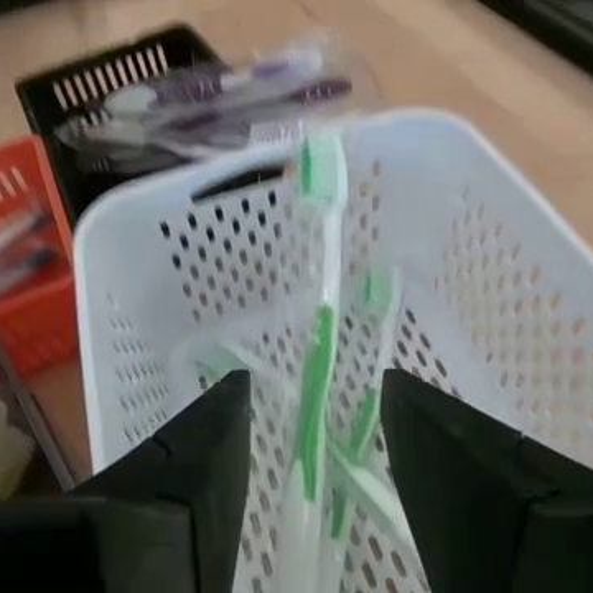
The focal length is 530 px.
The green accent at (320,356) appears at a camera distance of one hundred seventy-one millimetres.
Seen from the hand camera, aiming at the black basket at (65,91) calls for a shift up.
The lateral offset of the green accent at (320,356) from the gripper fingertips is eight millimetres right.
